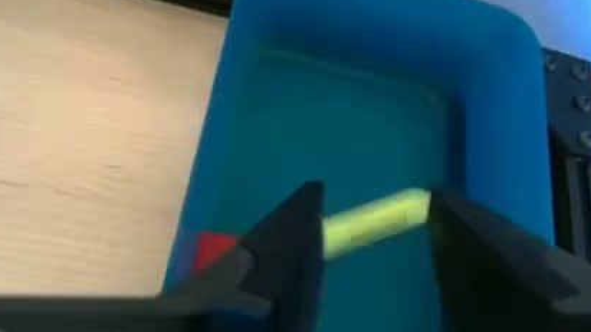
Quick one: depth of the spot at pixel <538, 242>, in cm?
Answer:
7.6 centimetres
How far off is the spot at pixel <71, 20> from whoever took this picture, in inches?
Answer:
8.3 inches
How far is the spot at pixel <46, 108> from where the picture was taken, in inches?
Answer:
7.8 inches
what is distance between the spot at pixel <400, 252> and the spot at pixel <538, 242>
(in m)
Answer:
0.142 metres
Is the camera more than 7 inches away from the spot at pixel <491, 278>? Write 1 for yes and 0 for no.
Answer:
0
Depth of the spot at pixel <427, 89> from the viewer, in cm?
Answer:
24.1 centimetres
